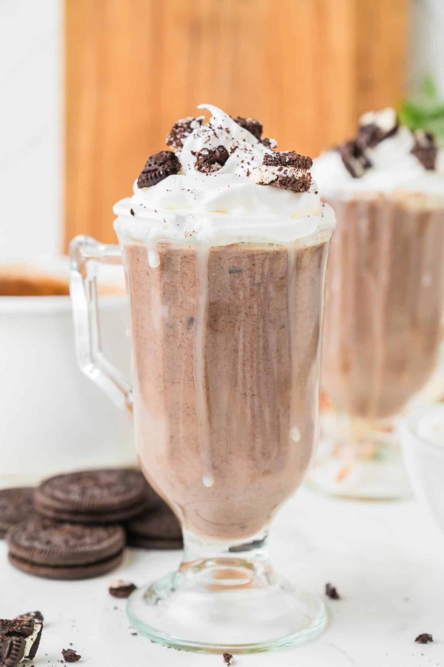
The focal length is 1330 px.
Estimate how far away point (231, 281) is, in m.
0.436
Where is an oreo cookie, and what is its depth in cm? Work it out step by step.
Position in the image: (95, 495)
Endpoints: (35, 500), (155, 493)
Span in the image = √((155 - 35)² + (500 - 493)²) = 120 px
Physical span ≈ 4.9 cm
Depth = focal length · physical span / span in the image = 1330 · 4.9 / 120 = 54.3 cm
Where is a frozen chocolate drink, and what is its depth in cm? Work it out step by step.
Position in the image: (224, 369)
Endpoints: (224, 113), (228, 646)
Span in the image = √((228 - 224)² + (646 - 113)²) = 533 px
Physical span ≈ 18.1 cm
Depth = focal length · physical span / span in the image = 1330 · 18.1 / 533 = 45.2 cm
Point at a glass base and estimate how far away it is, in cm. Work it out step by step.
Position in the image: (227, 606)
Endpoints: (129, 604), (325, 608)
Span in the image = √((325 - 129)² + (608 - 604)²) = 196 px
Physical span ≈ 6.9 cm
Depth = focal length · physical span / span in the image = 1330 · 6.9 / 196 = 46.8 cm
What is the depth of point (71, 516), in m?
0.529
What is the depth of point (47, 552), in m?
0.500
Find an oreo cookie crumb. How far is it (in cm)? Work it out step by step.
Position in the image: (288, 160)
Endpoints: (263, 158), (312, 162)
Span in the image = √((312 - 263)² + (162 - 158)²) = 49 px
Physical span ≈ 1.6 cm
Depth = focal length · physical span / span in the image = 1330 · 1.6 / 49 = 43.4 cm
